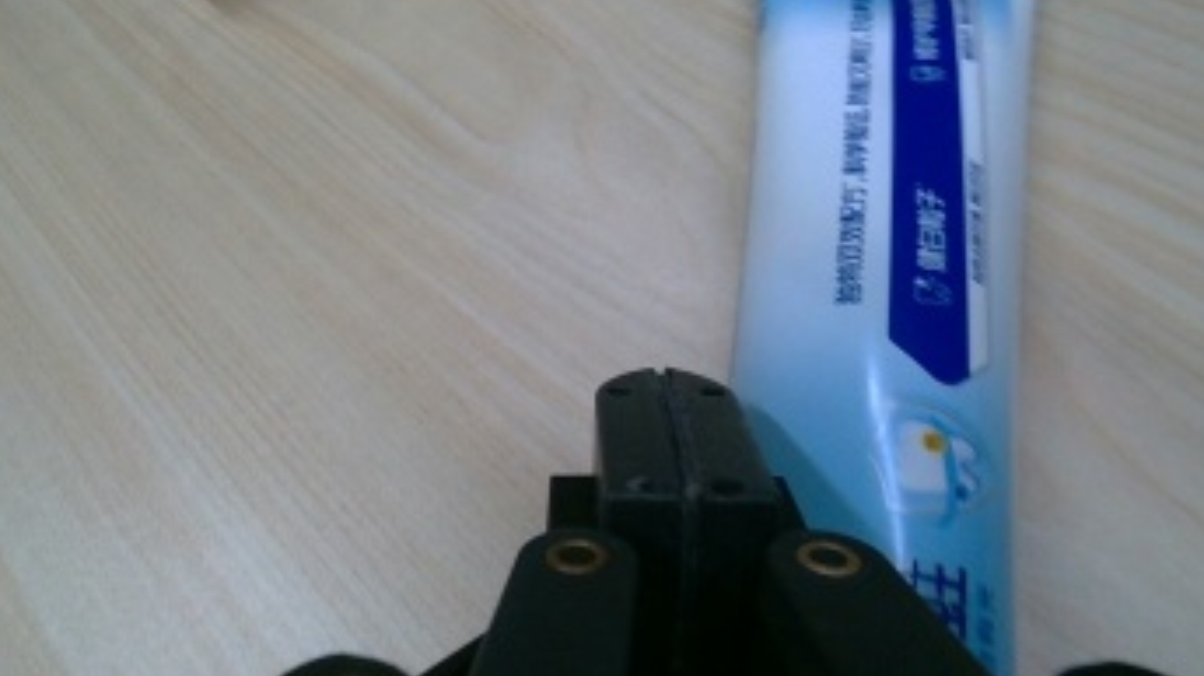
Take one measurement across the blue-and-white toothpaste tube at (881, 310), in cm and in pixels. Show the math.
Actual size ≈ 4.0 cm
Edge pixels: (739, 305), (1015, 316)
Size in the image = √((1015 − 739)² + (316 − 305)²) = 276 px
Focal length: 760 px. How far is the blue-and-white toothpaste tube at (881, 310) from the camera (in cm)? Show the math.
Depth = focal length × actual size ÷ size in the image = 760 × 4.0 ÷ 276 = 11.0 cm
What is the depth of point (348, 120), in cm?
17.3
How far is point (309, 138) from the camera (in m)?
0.172
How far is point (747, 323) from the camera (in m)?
0.114
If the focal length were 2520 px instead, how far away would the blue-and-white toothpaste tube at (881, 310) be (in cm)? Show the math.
Depth = focal length × actual size ÷ size in the image = 2520 × 4.0 ÷ 276 = 36.5 cm
